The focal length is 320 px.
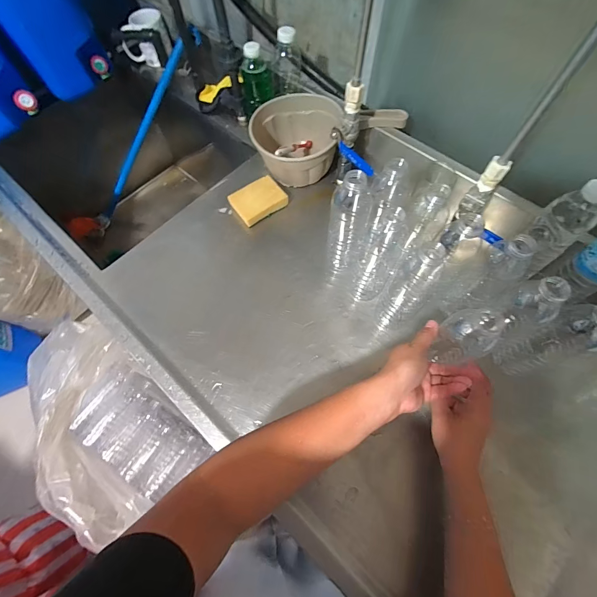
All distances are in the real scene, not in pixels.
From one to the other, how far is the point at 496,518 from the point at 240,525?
386 mm

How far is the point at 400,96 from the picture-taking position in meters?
0.638

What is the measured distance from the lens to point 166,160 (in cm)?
116.7

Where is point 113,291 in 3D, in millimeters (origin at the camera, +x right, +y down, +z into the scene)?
(-346, -14, 597)

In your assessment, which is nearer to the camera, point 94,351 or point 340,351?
point 340,351

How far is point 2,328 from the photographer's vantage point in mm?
1189

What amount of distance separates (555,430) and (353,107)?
696 mm

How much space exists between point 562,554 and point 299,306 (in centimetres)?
49.4

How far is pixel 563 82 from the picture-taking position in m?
0.334

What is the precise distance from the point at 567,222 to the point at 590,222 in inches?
1.10

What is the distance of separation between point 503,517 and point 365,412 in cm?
31.1

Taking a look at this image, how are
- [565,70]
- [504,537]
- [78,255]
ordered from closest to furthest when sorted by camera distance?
[565,70] < [504,537] < [78,255]

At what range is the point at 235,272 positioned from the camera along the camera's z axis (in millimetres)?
621

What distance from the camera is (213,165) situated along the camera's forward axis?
1.161 m

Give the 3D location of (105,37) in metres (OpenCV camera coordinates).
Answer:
(-0.484, -0.655, 0.799)

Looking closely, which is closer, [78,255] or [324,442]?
[324,442]

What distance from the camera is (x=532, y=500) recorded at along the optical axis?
44.2 centimetres

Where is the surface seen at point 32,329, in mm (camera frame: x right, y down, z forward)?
(-1053, 122, 1262)

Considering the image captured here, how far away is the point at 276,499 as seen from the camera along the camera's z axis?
320 millimetres

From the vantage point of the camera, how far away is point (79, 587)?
0.212 meters

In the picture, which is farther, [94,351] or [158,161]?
[158,161]

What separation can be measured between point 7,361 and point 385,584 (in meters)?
1.496

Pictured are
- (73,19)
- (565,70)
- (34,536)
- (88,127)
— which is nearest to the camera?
(565,70)
